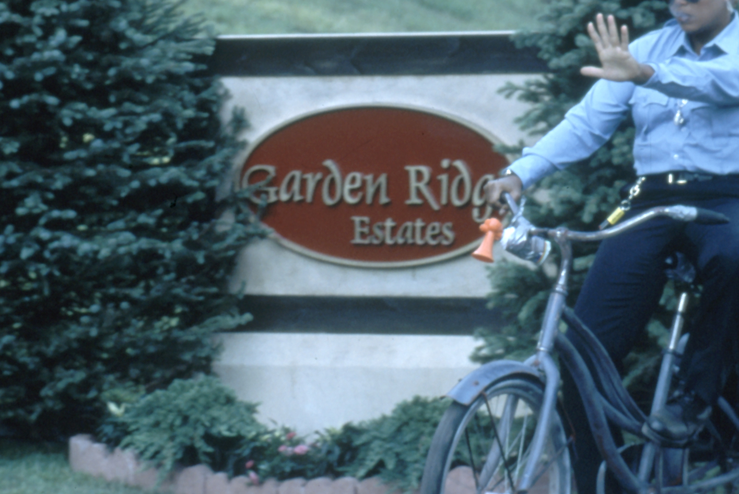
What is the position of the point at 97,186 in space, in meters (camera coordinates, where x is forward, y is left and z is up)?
(11.98, 1.24, 0.28)

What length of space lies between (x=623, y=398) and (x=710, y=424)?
21.7 inches

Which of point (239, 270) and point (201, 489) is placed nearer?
point (201, 489)

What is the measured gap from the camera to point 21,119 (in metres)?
11.7

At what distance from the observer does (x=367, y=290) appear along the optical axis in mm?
13213

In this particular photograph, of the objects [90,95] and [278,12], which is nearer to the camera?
[90,95]

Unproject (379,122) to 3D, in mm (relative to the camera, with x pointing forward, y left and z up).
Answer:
(13077, -50, 619)

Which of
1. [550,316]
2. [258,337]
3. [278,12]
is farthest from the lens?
[278,12]

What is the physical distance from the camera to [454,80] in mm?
12852

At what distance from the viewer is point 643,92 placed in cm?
831

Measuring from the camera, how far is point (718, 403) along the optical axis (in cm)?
855

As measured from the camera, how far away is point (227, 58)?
13.3 metres

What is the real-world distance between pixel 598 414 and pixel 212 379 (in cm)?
432

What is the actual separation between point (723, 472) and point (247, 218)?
4.64m

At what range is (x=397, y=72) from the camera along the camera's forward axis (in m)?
13.0

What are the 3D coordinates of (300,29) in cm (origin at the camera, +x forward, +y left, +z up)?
(4525, 120, 375)

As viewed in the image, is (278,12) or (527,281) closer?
(527,281)

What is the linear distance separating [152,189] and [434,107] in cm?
145

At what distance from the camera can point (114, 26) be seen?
469 inches

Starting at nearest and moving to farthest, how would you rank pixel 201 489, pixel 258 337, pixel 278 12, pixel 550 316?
pixel 550 316
pixel 201 489
pixel 258 337
pixel 278 12

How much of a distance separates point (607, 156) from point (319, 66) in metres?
2.92

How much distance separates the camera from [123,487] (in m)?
11.1

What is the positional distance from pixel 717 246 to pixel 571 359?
58 centimetres
